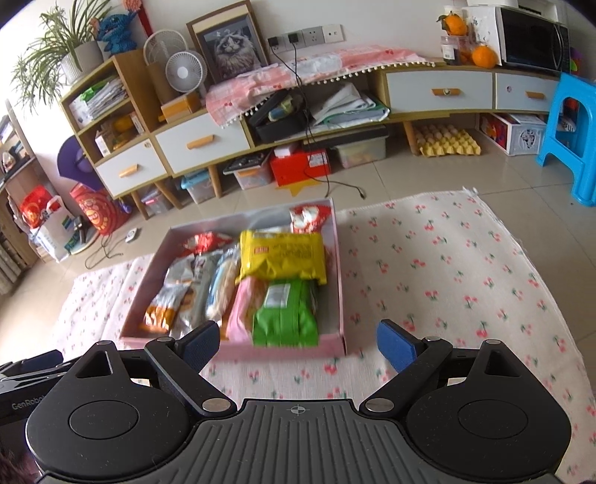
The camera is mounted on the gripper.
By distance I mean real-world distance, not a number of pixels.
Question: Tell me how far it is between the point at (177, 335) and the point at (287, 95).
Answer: 90 cm.

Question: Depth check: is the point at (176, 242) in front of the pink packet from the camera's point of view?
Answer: No.

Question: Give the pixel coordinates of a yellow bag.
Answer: (283, 255)

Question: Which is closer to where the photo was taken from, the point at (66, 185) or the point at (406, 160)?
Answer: The point at (406, 160).

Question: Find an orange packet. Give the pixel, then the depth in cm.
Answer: (162, 311), 29 cm

